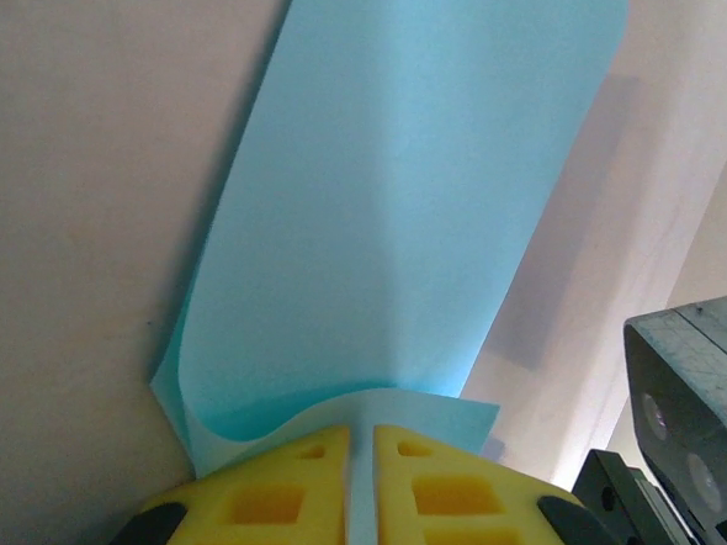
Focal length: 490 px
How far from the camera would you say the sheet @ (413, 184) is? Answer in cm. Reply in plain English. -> The depth is 8.8cm.
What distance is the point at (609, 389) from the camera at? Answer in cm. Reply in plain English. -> The camera is 41.7cm from the point at (609, 389).
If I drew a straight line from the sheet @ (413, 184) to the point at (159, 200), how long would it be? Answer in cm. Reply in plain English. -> Approximately 4.8cm.
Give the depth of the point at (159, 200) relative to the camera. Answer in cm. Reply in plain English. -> It's roughly 5.1cm from the lens.
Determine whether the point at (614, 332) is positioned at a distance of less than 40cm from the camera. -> yes
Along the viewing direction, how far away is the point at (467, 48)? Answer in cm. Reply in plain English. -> I'd estimate 8.6cm.
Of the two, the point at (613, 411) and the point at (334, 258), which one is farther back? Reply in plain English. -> That's the point at (613, 411).
